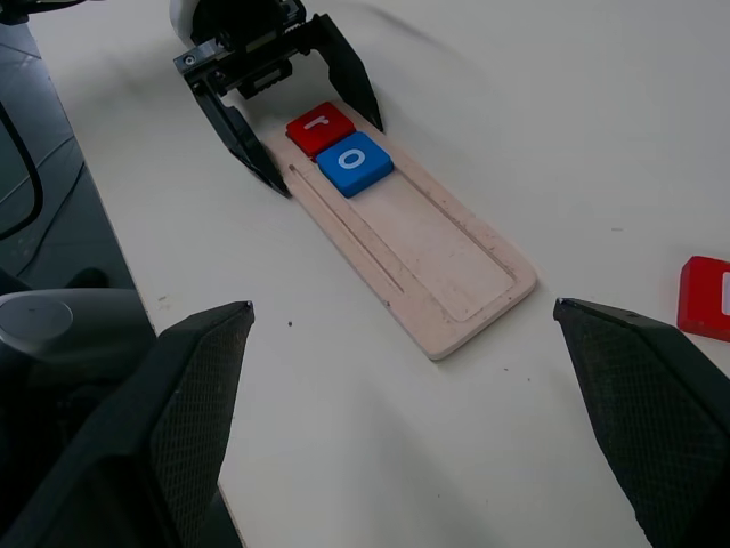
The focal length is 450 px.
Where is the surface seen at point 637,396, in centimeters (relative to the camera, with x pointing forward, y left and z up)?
(7.3, -4.5, -2.0)

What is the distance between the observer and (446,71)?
0.276 metres

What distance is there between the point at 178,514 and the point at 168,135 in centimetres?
28.2

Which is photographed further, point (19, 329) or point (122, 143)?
point (19, 329)

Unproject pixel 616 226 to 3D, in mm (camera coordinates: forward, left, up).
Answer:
(207, -118, 21)

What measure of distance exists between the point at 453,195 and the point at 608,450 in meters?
0.162

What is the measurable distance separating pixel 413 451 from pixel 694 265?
0.455 feet

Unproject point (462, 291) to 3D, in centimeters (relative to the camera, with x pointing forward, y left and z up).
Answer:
(20.3, -4.6, -0.8)

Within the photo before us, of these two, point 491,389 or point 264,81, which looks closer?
point 491,389

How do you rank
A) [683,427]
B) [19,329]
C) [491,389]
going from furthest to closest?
[19,329] → [491,389] → [683,427]

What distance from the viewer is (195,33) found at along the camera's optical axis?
23.8 centimetres

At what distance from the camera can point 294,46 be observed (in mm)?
257

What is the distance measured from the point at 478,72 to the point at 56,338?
1.334ft

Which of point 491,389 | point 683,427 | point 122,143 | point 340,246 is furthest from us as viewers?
point 122,143

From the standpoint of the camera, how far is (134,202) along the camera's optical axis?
0.884 ft

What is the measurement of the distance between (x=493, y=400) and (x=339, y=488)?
0.070 meters

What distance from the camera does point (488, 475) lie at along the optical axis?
0.166 meters

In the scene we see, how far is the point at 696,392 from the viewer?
6.2 cm

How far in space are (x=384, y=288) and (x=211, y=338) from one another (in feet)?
0.450

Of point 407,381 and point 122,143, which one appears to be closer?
point 407,381

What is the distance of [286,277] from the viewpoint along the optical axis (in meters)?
0.225

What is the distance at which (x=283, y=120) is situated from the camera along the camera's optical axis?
281mm

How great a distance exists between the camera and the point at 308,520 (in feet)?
0.559
